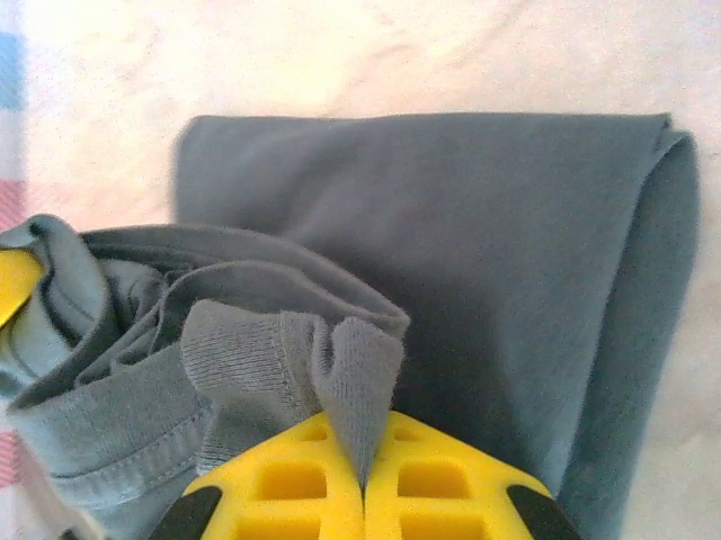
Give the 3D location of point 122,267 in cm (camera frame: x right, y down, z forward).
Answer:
(-8.7, -0.2, 16.4)

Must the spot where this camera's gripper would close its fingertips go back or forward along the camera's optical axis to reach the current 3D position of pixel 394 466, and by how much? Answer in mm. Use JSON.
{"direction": "back", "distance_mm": 23}

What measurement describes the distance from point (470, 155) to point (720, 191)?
0.071 m

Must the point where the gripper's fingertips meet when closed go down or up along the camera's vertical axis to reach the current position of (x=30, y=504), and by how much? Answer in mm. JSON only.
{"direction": "down", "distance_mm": 275}

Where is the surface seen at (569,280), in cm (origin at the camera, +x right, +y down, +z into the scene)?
(6.5, 0.3, 13.4)

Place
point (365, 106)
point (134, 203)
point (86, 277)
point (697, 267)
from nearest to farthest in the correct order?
point (697, 267) < point (86, 277) < point (365, 106) < point (134, 203)

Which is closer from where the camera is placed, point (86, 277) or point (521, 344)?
point (521, 344)

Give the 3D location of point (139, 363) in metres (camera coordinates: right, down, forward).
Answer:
(-0.061, 0.026, 0.125)

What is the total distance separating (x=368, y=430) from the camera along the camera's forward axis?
80 mm

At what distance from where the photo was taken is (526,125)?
0.470 ft

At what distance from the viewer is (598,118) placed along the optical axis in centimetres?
13.2

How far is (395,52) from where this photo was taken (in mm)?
180

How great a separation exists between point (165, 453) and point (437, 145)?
13.4cm

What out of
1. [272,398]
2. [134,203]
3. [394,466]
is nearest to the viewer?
[394,466]

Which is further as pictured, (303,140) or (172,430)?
(303,140)

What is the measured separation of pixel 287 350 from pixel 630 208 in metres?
0.105

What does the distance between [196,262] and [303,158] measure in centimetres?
6.8

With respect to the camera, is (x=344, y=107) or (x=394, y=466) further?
(x=344, y=107)

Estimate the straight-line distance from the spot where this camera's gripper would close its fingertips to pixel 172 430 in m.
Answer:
0.063

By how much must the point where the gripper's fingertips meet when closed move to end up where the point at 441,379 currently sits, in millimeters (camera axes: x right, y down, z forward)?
(29, 3, 64)

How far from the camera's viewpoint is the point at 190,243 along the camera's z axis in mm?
165

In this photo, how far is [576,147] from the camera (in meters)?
0.135

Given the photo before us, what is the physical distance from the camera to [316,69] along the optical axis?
209mm

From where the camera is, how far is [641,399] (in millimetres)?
129

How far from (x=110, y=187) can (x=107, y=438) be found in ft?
0.983

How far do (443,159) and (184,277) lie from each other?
10.0cm

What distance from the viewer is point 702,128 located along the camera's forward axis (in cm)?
11.9
